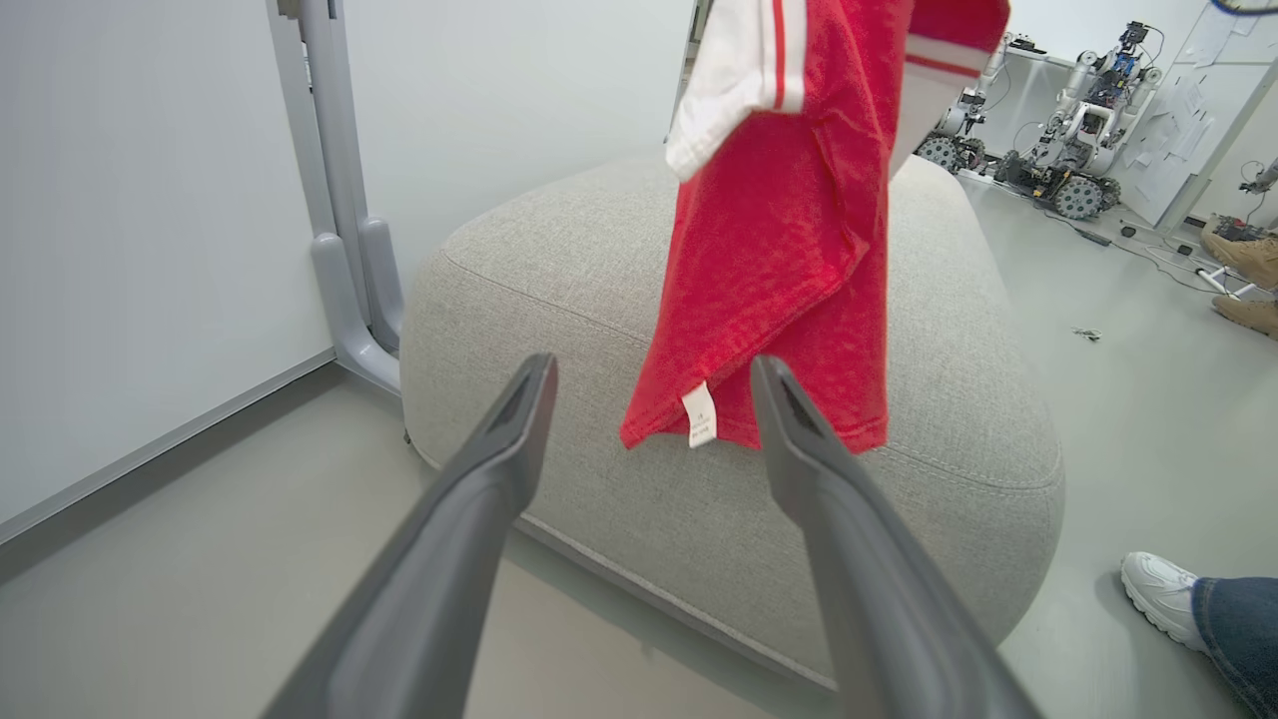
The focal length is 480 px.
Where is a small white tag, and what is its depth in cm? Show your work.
Pixel: (700, 414)
Edge pixels: (696, 387), (704, 443)
Span in pixels = √((704 − 696)² + (443 − 387)²) = 57 px
Physical span ≈ 3.3 cm
Depth = focal length × physical span ÷ span in pixels = 480 × 3.3 ÷ 57 = 27.8 cm
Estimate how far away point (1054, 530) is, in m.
0.31
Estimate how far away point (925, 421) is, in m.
0.32
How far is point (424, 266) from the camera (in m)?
0.44
